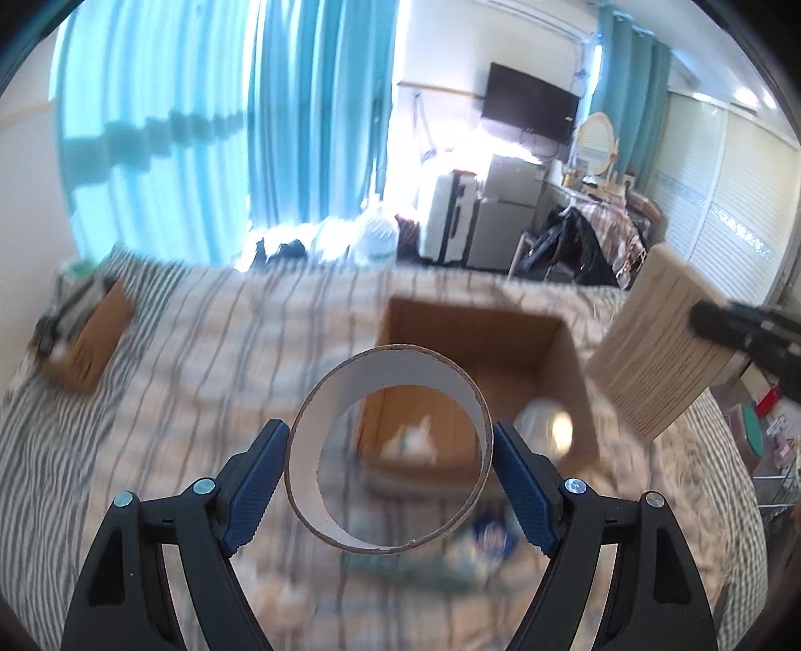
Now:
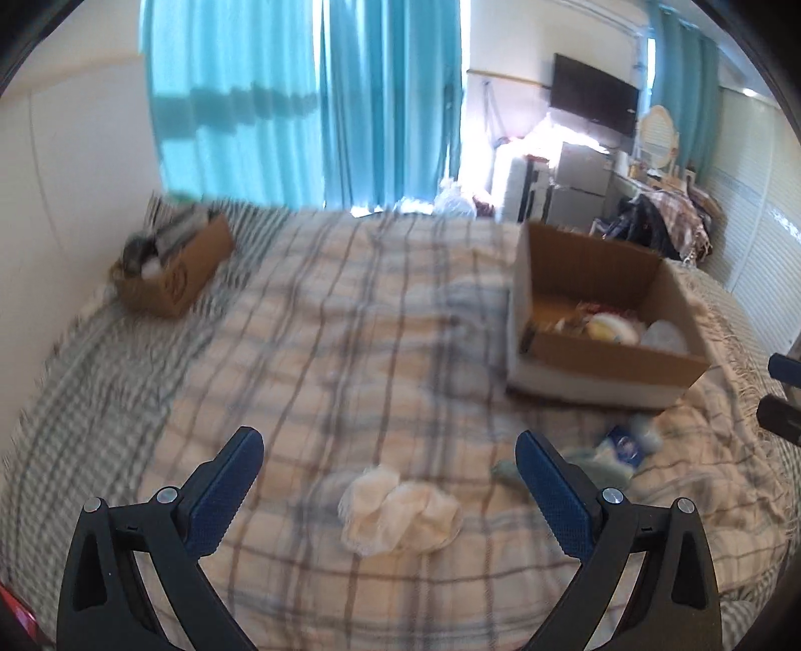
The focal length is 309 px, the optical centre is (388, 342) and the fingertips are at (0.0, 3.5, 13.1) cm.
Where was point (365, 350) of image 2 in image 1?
[231, 442]
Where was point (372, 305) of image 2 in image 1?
[240, 392]
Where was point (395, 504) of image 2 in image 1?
[254, 594]
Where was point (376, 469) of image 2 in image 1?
[238, 560]
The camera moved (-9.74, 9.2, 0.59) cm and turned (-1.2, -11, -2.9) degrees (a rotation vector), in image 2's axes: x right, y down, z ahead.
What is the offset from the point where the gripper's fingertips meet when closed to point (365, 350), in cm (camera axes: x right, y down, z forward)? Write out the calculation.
In image 1: (231, 442)
Lens distortion: too large to triangulate
Estimated depth ≈ 33.2 cm
Right of the camera = (x − centre x) × depth ÷ focal length = (365 − 388) × 33.2 ÷ 309 = -2.5 cm
Down from the camera = (y − centre y) × depth ÷ focal length = (350 − 342) × 33.2 ÷ 309 = 0.9 cm
From the fingertips = (right, down, depth) − fingertips = (-2.5, 0.9, 33.2) − (0.0, 3.5, 13.1) = (-2.5, -2.6, 20.1) cm
Between the fingers? no
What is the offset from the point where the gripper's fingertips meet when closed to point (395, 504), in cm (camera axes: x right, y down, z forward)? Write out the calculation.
In image 1: (254, 594)
Lens distortion: too large to triangulate
Estimated depth ≈ 19.0 cm
Right of the camera ≈ 0.5 cm
Down from the camera ≈ 11.0 cm
From the fingertips = (right, down, depth) − fingertips = (0.5, 11.0, 19.0) − (0.0, 3.5, 13.1) = (0.5, 7.5, 5.9) cm
Between the fingers? no
